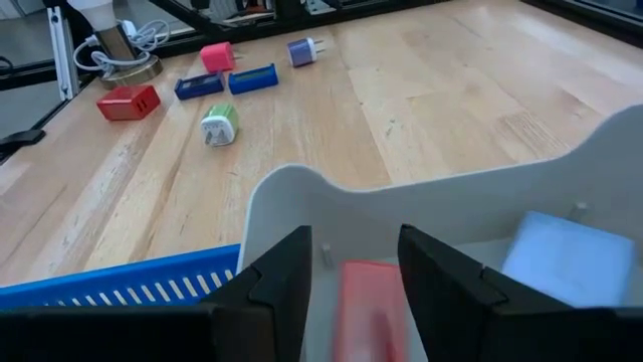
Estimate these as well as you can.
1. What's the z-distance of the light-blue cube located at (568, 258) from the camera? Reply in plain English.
Along the camera's viewing axis, the light-blue cube located at (568, 258) is 147 mm out.
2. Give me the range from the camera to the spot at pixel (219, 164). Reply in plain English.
Relative to the camera, the spot at pixel (219, 164) sits at a depth of 305 mm.
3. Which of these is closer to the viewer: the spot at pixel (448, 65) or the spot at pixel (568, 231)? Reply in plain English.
Comparing the spot at pixel (448, 65) and the spot at pixel (568, 231), the smaller distance from the camera belongs to the spot at pixel (568, 231).
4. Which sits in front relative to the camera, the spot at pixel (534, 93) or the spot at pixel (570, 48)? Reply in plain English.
Between the spot at pixel (534, 93) and the spot at pixel (570, 48), the one closer to the camera is the spot at pixel (534, 93).
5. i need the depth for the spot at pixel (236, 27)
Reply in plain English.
The camera's distance to the spot at pixel (236, 27) comes out to 566 mm.
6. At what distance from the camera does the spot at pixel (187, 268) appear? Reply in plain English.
From the viewpoint of this photo, the spot at pixel (187, 268) is 153 mm away.
